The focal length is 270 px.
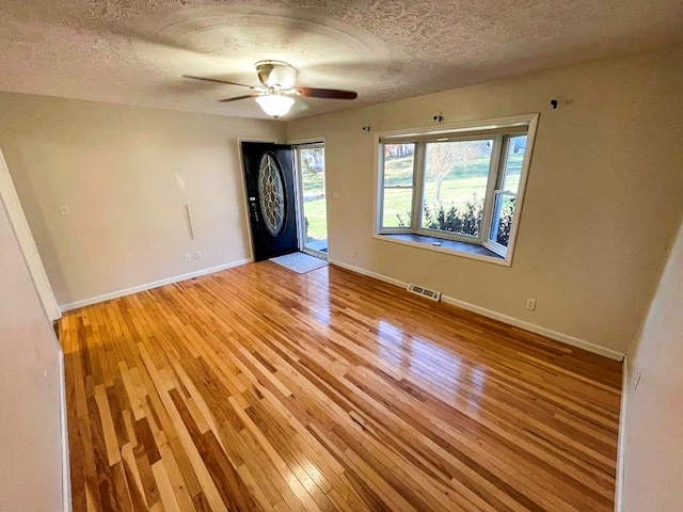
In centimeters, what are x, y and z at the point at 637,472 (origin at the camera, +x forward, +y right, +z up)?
(118, 129, -94)

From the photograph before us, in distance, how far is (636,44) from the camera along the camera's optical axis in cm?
168

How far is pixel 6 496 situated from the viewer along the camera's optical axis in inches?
33.1

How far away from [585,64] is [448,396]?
103 inches

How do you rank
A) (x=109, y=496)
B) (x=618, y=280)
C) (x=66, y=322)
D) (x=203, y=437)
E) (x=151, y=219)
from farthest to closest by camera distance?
(x=151, y=219) → (x=66, y=322) → (x=618, y=280) → (x=203, y=437) → (x=109, y=496)

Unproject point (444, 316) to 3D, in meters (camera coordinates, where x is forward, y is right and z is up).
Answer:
(2.98, 1.13, -0.66)

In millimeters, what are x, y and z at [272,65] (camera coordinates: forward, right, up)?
(1938, -490, 1356)

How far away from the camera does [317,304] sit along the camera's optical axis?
10.7ft

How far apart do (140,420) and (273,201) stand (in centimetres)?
363

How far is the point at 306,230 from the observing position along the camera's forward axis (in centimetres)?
539

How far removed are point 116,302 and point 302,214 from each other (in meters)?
3.06

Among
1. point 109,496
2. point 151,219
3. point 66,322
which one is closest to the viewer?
point 109,496

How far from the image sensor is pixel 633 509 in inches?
43.7

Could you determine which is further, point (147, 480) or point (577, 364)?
point (577, 364)

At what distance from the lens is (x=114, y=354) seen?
95.8 inches

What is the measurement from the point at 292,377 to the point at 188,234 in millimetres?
2902

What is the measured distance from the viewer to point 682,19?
1.39 meters

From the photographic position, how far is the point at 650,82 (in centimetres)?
181

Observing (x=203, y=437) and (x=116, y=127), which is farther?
(x=116, y=127)

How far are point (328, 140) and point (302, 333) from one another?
2.81 metres

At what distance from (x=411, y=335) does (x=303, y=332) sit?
3.48 feet

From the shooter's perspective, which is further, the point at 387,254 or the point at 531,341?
the point at 387,254

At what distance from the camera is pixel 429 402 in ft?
6.25
